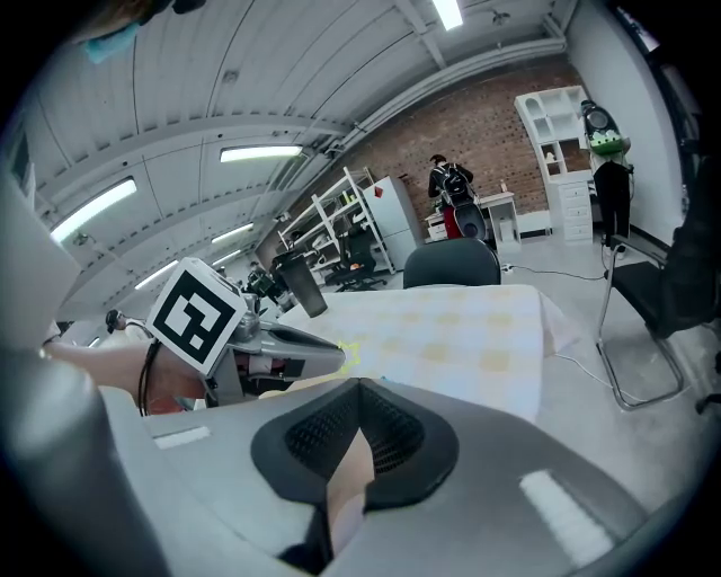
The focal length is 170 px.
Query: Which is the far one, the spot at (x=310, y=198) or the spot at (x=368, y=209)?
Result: spot at (x=310, y=198)
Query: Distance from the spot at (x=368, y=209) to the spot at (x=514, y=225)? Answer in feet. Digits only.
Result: 7.2
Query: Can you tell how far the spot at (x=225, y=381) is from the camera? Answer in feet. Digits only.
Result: 0.4
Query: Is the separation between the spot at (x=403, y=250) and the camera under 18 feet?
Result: yes
